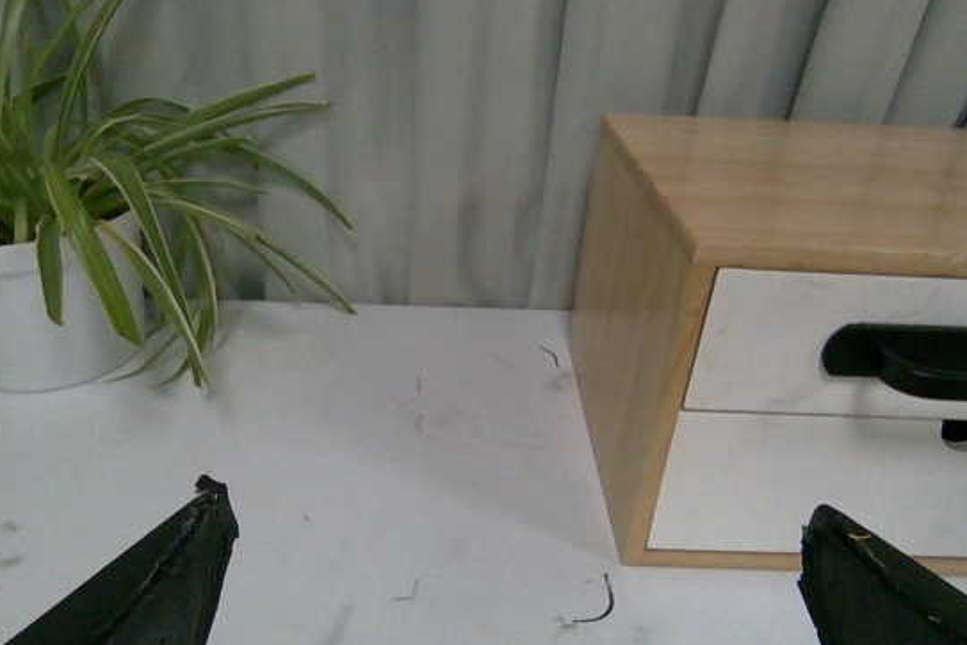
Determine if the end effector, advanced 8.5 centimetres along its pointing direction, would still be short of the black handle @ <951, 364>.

Yes.

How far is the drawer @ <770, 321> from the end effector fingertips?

0.275 metres from the fingertips.

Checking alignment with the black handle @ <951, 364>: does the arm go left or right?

Looks like right.

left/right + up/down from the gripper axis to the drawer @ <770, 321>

To line the gripper up with the drawer @ <770, 321> in its own frame, it should move 0.145 metres right and 0.086 metres down.

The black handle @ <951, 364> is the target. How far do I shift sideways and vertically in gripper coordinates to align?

Move the gripper 0.227 metres right and 0.100 metres down.

